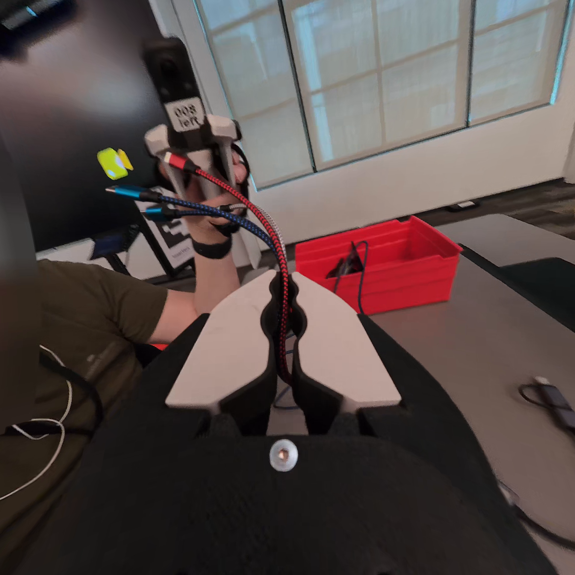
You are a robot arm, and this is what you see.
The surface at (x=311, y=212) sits 285.8 cm from the camera.
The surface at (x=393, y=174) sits 261.2 cm from the camera.
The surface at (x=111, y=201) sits 147.3 cm from the camera.
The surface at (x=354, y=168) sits 260.9 cm from the camera.
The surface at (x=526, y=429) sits 24.6 cm from the camera.
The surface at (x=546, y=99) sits 226.8 cm from the camera.
